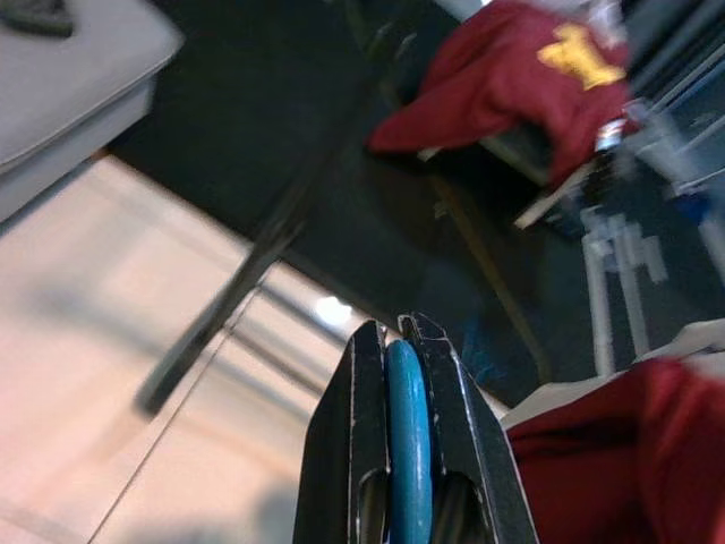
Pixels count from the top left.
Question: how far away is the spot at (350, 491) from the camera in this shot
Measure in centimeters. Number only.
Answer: 6.5

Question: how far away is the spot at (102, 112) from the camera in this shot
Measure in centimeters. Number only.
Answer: 69.9

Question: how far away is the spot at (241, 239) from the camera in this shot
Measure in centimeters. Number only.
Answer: 105.3

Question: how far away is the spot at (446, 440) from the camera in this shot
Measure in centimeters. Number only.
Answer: 7.0

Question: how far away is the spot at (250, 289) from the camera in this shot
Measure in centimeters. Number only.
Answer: 78.7

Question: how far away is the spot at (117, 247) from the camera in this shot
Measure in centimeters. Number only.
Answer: 82.9

